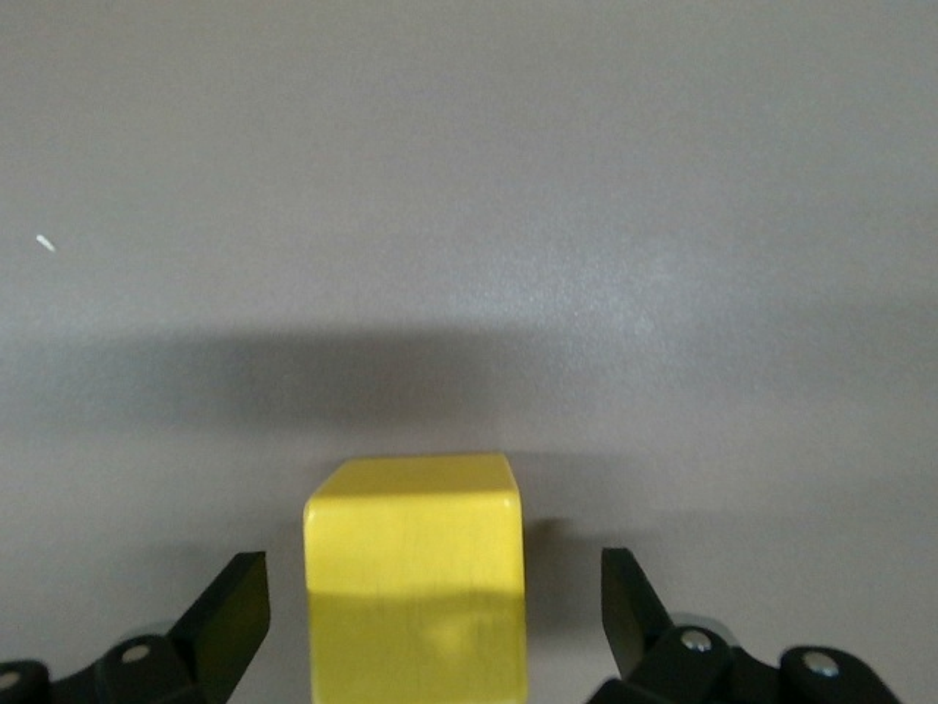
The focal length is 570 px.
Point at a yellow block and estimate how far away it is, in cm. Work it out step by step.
Pixel: (415, 563)
Endpoints: (306, 584), (523, 578)
Size in the image = sqrt((523 - 306)^2 + (584 - 578)^2) = 217 px
Physical size ≈ 4.9 cm
Depth = focal length * physical size / size in the image = 570 * 4.9 / 217 = 12.9 cm
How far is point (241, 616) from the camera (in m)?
0.132
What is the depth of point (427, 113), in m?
0.171
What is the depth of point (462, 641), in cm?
12.6
